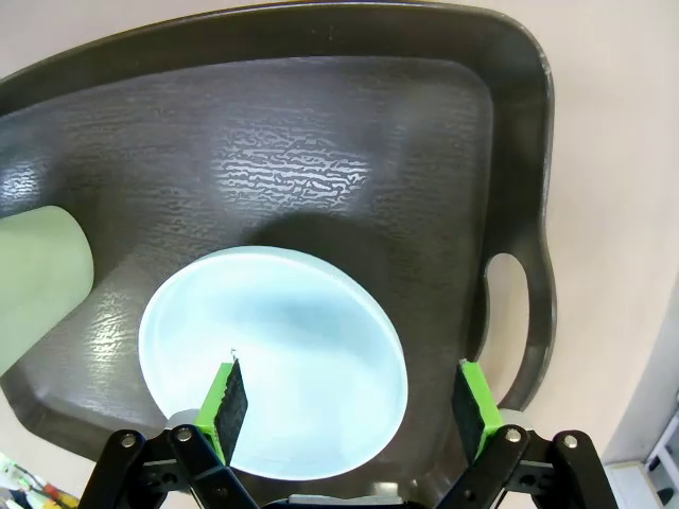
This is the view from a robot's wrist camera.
Which one is deeper in the image, pixel (462, 399) or pixel (586, 157)?
Pixel (586, 157).
pixel (388, 310) or pixel (495, 183) nearer to camera
Pixel (495, 183).
I'm trying to tell which is farther from the camera, pixel (593, 429) or pixel (128, 206).
Pixel (593, 429).
the depth at pixel (586, 334)?
Around 187 mm.
How distant is pixel (593, 429) from pixel (128, 206)?
Around 324 mm.
How far apart are pixel (495, 183) and pixel (462, 399) in real space, point to point?
Around 94 mm.
Give an estimate of the distance between pixel (586, 334) and pixel (586, 157).
Around 99 mm.
